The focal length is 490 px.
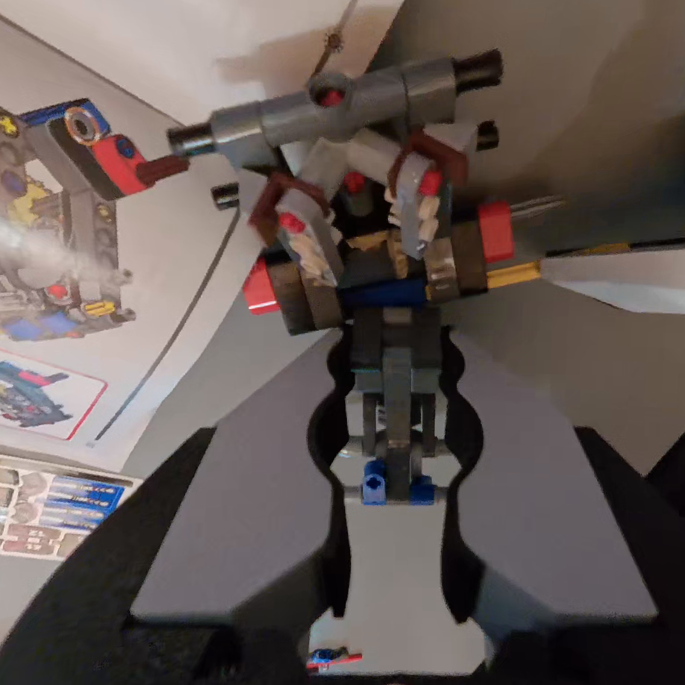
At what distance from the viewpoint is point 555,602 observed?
5.9cm

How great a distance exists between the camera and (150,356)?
13.7 centimetres

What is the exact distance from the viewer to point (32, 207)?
11.0 cm

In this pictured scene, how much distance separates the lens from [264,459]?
89mm

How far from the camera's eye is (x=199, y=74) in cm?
10.6

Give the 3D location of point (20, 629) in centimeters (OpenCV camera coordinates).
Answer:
(-4.0, 3.7, 6.5)

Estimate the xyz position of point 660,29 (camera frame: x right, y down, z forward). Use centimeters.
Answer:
(7.4, -7.1, 11.0)

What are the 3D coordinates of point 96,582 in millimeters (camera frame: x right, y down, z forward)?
(-33, 34, 69)

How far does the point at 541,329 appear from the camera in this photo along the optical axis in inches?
6.60

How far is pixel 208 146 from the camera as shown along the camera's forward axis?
100 millimetres

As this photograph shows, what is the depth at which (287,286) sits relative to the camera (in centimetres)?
12.4

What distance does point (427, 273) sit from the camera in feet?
0.400
